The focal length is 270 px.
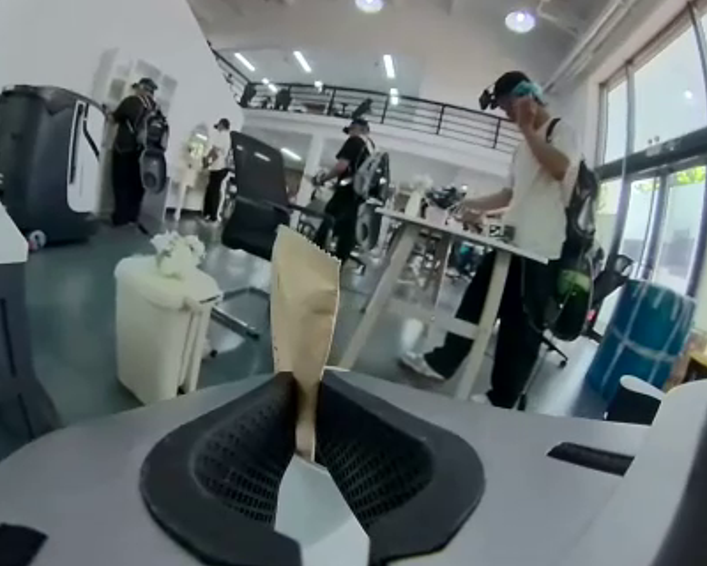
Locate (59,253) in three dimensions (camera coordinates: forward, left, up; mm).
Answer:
(1079, 1864, 116)

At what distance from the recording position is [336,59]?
15.463 ft

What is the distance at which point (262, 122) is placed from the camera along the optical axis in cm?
539.0

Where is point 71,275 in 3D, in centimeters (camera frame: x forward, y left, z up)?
(98.6, 154.0, -1.6)

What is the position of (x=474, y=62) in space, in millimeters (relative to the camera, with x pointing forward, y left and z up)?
(4238, -2669, 4250)

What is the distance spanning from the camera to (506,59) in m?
4.099

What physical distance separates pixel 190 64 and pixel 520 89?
403.9 centimetres

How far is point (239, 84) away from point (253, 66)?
1.946ft

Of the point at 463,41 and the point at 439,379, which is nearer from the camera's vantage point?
the point at 439,379

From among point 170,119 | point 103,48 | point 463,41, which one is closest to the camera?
point 103,48

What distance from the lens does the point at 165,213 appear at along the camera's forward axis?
10.010ft

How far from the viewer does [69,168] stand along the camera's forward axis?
39.54 inches

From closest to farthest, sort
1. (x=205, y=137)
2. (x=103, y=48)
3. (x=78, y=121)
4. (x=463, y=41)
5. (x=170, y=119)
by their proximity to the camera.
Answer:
(x=78, y=121) → (x=103, y=48) → (x=170, y=119) → (x=205, y=137) → (x=463, y=41)

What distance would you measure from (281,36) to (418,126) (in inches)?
148.98

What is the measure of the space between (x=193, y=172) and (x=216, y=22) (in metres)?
5.209

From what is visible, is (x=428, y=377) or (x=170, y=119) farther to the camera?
(x=170, y=119)

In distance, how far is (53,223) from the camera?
3.302 ft

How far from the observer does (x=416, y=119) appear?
192.89 inches

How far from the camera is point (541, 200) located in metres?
0.989

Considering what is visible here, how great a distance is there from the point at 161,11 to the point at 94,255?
320.1 centimetres

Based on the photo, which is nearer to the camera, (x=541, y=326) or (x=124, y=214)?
(x=541, y=326)

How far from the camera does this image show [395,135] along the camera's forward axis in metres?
4.915

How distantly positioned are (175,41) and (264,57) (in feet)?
11.924
